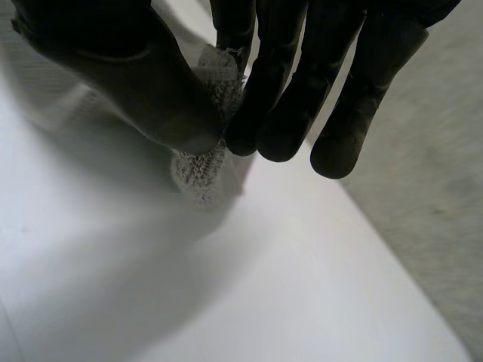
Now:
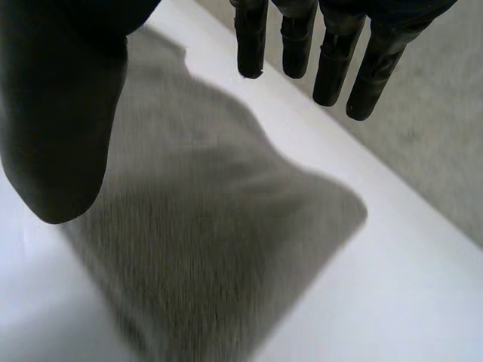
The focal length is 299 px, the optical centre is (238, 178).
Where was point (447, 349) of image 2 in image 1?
[312, 345]
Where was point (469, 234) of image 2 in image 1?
[385, 238]
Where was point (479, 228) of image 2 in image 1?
[394, 233]
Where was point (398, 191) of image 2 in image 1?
[322, 187]
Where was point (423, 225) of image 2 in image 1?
[338, 223]
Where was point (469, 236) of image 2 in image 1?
[385, 240]
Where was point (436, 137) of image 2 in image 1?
[370, 138]
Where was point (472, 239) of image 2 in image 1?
[387, 243]
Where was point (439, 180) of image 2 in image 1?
[367, 181]
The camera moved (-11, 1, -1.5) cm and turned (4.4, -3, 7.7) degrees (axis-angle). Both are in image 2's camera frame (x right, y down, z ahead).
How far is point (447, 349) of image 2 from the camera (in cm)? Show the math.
Same point in image 1: (312, 345)
Lens distortion: small
Corrected for the turn = (312, 345) rotated by (-4.4, 3, -7.7) degrees = (358, 366)
Shift in x = 358 - 447 = -89 px
Pixels from centre = 358 - 238 = 120 px
Depth = (focal length * move right - pixels from centre * move ahead) / shift = (299 * (-11) - 120 * (-1.5)) / (-89) = (-3289 - (-180)) / (-89) = -3109 / (-89) = 34.9 cm
